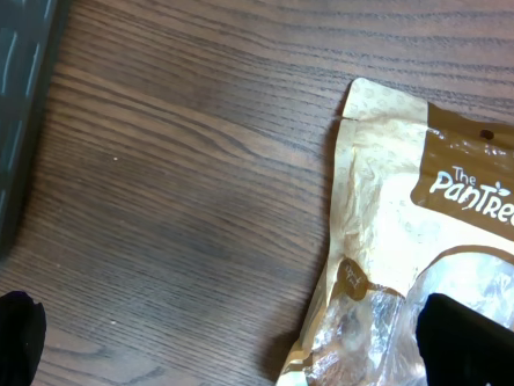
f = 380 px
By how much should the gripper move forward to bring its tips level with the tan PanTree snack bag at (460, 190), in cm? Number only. 10.0
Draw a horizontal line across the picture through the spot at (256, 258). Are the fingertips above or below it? below
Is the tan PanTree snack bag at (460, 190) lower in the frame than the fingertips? no
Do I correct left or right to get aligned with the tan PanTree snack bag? right
